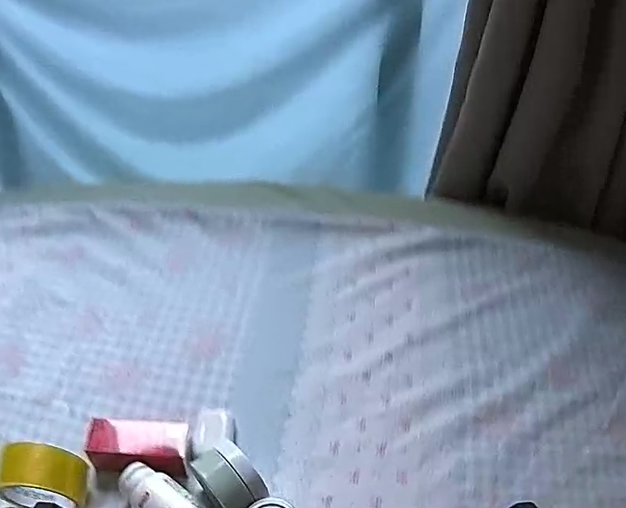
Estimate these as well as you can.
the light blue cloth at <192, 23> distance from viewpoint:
71.9 centimetres.
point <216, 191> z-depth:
81.5 centimetres.
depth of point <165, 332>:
58.4 centimetres.
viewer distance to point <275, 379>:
53.5 centimetres.
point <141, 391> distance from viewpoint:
51.6 centimetres.
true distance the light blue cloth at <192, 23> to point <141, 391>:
56.2 centimetres.
